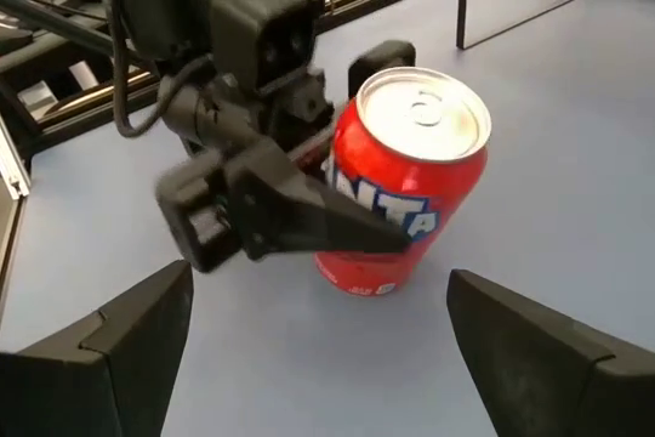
TCP advance needed to reach the red can	4.7 centimeters
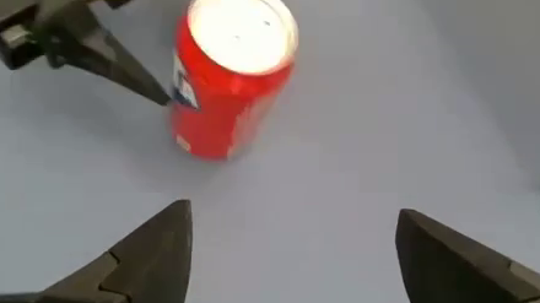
TCP advance needed to reach the red can	9.4 centimeters
